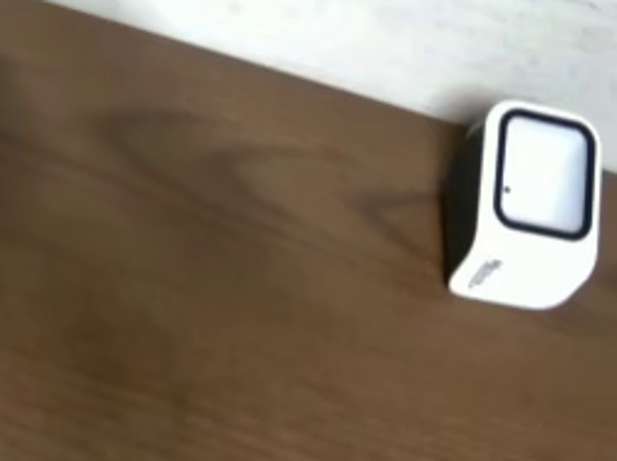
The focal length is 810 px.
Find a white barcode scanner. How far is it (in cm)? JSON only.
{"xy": [524, 177], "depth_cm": 53.5}
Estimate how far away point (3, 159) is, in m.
0.55
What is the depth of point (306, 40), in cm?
61.2
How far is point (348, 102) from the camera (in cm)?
63.6
